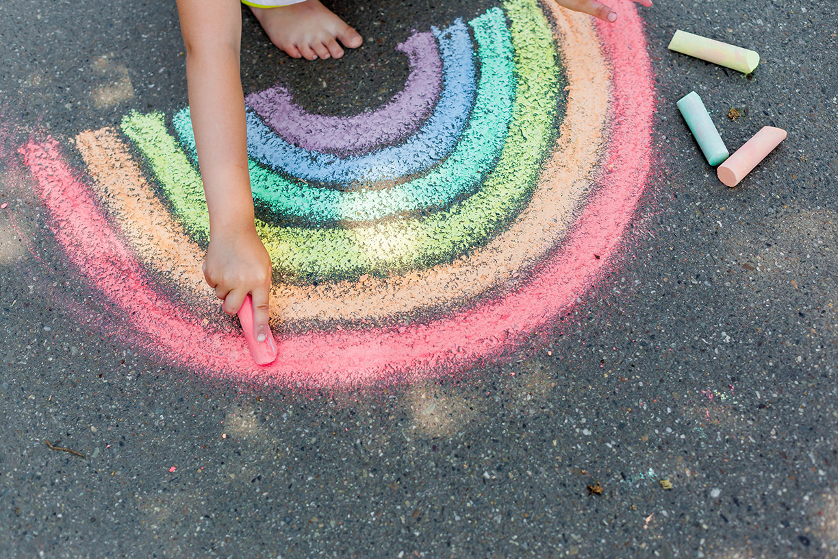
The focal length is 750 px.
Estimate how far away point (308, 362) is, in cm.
71.9
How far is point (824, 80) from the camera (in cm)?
83.8
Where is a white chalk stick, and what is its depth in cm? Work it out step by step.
Location: (715, 51)
Endpoints: (672, 38), (758, 64)
Span in pixels = √((758 - 672)² + (64 - 38)²) = 90 px
Physical span ≈ 10.0 cm
Distance from the camera = focal length · physical span / span in pixels = 750 · 10.0 / 90 = 83.3 cm
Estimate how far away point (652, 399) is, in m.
0.69
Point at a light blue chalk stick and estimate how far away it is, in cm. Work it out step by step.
Location: (703, 128)
Endpoints: (685, 94), (721, 162)
Span in pixels = √((721 - 685)² + (162 - 94)²) = 77 px
Physical span ≈ 8.0 cm
Distance from the camera = focal length · physical span / span in pixels = 750 · 8.0 / 77 = 77.9 cm
